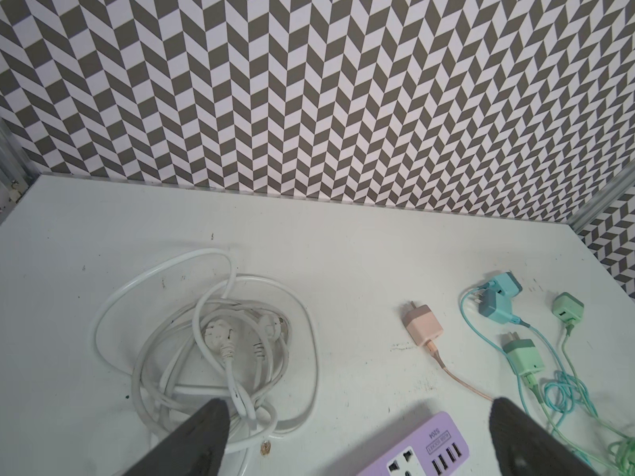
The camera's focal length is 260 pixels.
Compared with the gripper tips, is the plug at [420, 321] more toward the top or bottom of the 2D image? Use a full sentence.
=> The plug at [420, 321] is nearer the top of the 2D image than the gripper tips.
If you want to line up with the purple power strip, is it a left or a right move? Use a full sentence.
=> With the gripper as reference, the purple power strip sits to the right.
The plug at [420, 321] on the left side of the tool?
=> No
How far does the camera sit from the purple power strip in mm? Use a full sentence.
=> From the lens, the purple power strip is about 288 millimetres away.
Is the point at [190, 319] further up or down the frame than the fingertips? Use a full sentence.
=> The point at [190, 319] is further up in the frame.
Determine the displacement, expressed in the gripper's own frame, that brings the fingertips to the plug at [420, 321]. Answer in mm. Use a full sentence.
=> In the end effector's own frame, reaching the plug at [420, 321] takes a move of 102 millimetres to the right, 161 millimetres down and 252 millimetres forward.
